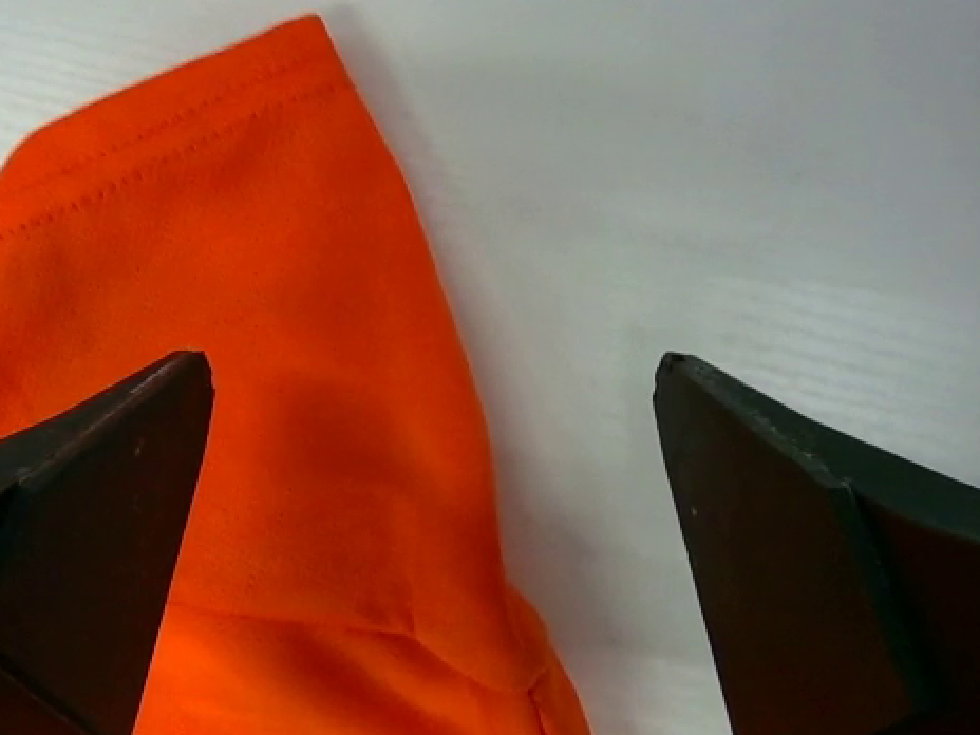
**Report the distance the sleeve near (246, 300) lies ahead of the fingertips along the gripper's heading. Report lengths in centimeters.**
Approximately 2.5 centimeters.

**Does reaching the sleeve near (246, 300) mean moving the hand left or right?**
Should be left.

